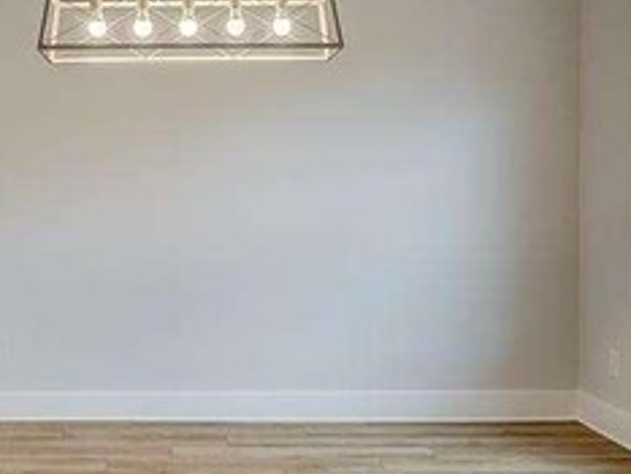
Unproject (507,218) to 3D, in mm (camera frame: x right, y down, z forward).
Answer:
(1000, -106, 5051)

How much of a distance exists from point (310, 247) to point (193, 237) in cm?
63

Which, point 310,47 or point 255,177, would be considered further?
point 255,177

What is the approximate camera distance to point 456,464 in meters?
4.18

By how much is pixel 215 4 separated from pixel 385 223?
7.14 ft

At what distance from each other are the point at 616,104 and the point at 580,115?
36 cm

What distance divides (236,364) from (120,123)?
4.75 feet

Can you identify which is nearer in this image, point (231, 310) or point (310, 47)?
point (310, 47)

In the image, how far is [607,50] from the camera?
15.7 feet

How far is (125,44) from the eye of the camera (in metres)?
3.03

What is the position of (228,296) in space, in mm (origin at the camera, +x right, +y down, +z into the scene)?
(-486, 322, 4828)

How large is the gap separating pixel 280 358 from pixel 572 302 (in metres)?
1.61

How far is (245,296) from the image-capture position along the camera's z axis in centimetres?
484

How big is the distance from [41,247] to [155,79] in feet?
3.59

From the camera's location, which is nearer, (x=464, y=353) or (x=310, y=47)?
(x=310, y=47)

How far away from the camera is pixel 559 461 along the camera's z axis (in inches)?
169

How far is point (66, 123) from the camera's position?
4635 millimetres

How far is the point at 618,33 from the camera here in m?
4.68

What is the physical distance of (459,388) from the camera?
503 cm

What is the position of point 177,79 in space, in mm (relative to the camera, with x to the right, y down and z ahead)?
(-751, -843, 4711)

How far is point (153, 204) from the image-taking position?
4.74 metres
